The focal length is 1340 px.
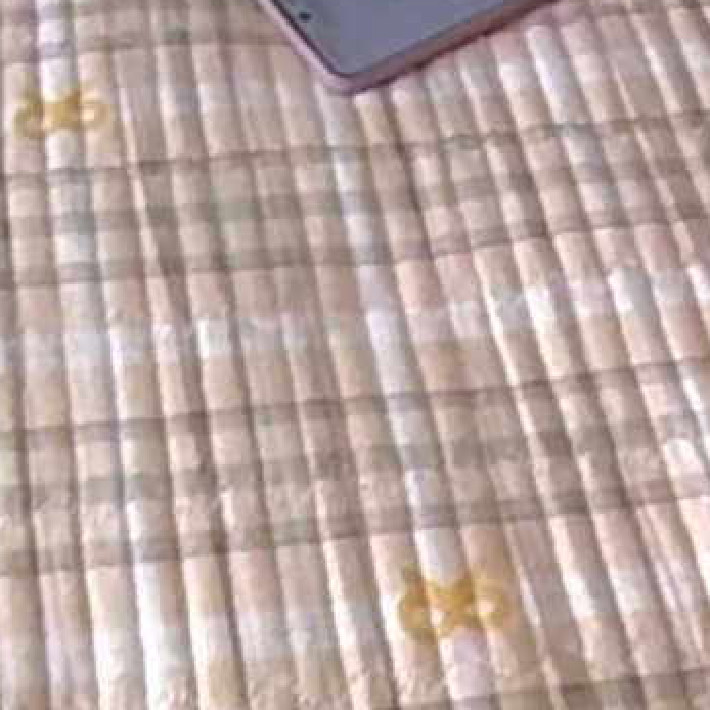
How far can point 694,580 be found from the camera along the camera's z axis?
434mm

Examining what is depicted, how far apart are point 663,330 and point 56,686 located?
230mm

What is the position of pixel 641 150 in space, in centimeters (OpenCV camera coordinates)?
(10.8, -7.7, 49.8)

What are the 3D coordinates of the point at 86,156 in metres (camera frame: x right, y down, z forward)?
(-0.100, -0.074, 0.499)

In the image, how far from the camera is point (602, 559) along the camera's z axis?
438 millimetres

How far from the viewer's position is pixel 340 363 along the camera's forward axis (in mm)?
464

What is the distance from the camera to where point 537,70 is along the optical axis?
516 millimetres

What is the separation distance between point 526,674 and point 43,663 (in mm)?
148

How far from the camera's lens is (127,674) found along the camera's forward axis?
42.2 centimetres

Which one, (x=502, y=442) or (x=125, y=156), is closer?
(x=502, y=442)

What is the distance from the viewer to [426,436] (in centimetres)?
45.4

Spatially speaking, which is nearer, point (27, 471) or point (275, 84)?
point (27, 471)

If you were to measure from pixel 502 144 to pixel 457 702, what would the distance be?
204mm

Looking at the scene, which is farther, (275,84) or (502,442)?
(275,84)

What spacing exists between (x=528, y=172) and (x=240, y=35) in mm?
131

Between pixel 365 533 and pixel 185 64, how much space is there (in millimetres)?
200

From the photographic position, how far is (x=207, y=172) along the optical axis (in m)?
0.496

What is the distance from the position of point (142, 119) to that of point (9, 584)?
0.586ft

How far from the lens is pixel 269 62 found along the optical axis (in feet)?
1.713

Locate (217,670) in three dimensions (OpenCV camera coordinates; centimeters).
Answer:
(-4.2, 9.5, 42.2)

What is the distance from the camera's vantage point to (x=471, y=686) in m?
0.418
